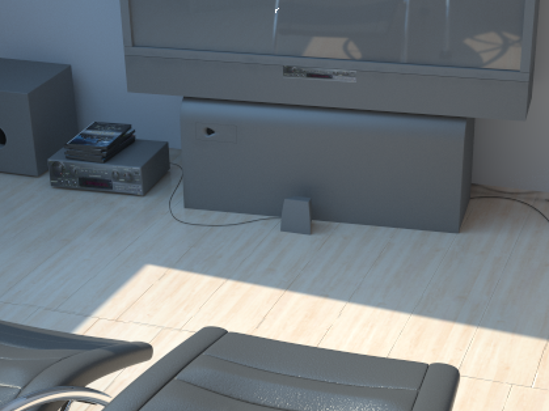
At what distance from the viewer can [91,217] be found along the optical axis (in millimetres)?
5068

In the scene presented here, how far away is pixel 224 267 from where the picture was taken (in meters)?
4.58

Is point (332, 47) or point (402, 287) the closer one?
point (402, 287)

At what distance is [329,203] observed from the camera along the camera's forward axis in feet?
16.2

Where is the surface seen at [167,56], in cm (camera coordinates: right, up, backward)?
(-44, 61, -494)

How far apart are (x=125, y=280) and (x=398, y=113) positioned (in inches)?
51.3

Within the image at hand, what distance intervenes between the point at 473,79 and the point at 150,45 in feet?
4.46

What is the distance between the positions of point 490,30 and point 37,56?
7.77 ft

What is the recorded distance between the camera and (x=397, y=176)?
15.8ft

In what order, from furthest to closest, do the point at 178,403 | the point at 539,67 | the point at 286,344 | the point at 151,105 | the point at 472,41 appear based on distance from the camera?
the point at 151,105 > the point at 539,67 > the point at 472,41 > the point at 286,344 > the point at 178,403

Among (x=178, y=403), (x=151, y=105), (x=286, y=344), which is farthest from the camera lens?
(x=151, y=105)

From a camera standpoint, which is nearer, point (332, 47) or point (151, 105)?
point (332, 47)

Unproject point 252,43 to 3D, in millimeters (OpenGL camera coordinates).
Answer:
(-88, 656, -4834)

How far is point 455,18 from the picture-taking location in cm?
456

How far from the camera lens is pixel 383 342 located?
4005 mm

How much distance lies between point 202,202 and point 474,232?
1190mm

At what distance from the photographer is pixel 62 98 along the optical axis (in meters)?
5.64

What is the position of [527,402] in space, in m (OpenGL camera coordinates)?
(0.80, -0.63, -3.62)

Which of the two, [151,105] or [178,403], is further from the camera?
[151,105]

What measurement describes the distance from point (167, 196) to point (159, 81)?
1.82ft

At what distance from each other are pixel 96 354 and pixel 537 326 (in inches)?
69.5

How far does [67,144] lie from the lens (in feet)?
17.4

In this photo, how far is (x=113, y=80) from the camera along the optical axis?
5.71 m
